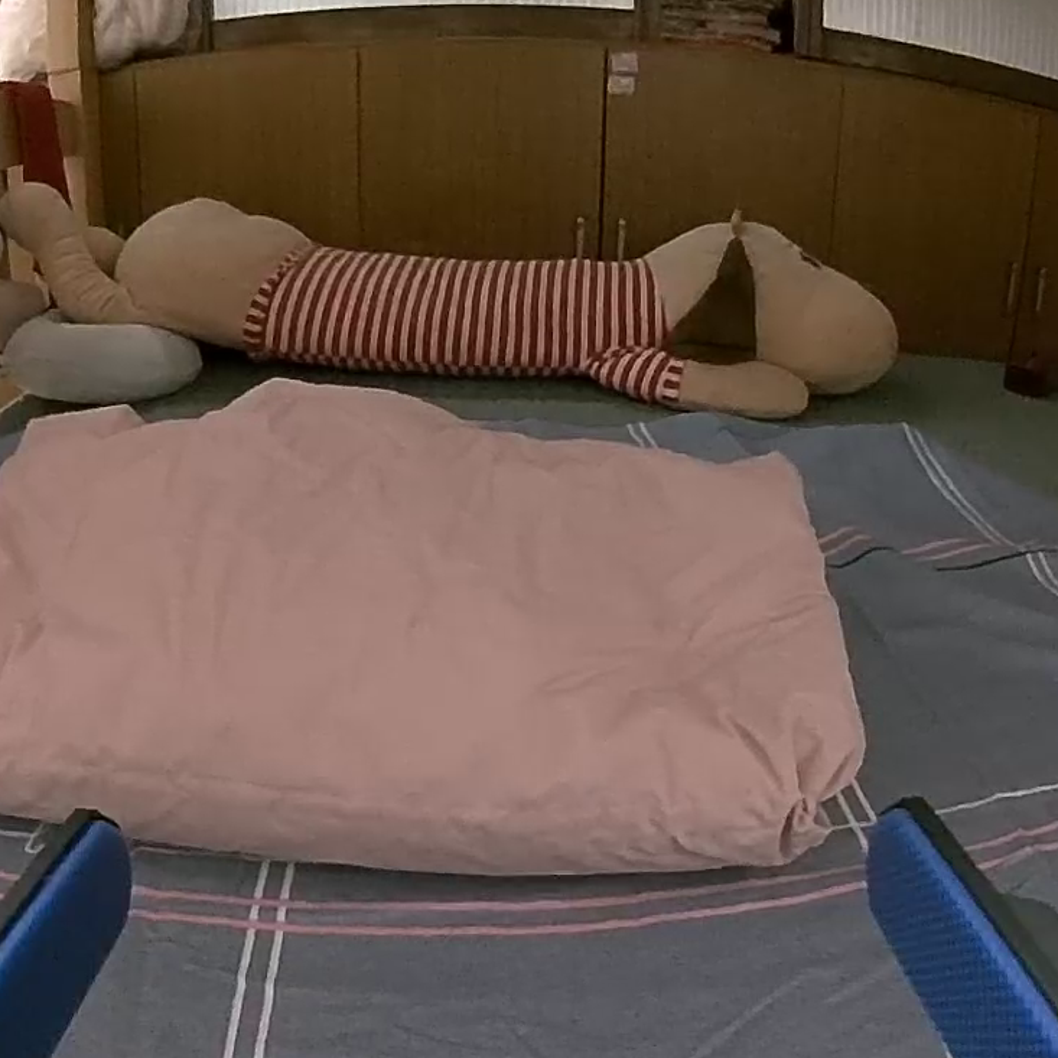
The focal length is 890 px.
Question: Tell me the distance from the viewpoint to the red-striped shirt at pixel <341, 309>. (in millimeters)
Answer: 1089 mm

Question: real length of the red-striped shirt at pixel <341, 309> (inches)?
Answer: 20.6 in

